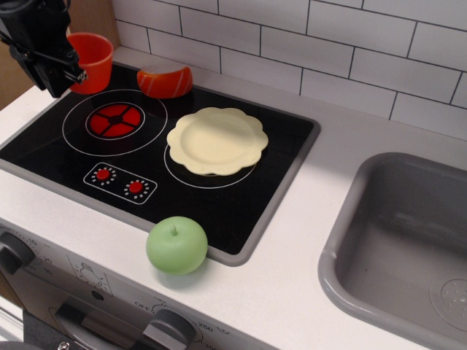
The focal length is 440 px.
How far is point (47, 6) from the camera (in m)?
0.367
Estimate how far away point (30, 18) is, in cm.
35.7
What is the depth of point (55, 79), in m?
0.402
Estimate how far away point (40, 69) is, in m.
0.396
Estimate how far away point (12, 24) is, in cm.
35.9
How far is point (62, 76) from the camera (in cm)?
40.2
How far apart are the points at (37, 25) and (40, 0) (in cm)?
2.1
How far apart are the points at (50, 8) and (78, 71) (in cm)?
5.5
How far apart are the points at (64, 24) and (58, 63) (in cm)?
4.1
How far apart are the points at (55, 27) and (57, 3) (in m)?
0.021
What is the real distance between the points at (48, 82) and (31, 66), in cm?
2.7
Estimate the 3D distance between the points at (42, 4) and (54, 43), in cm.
3.6
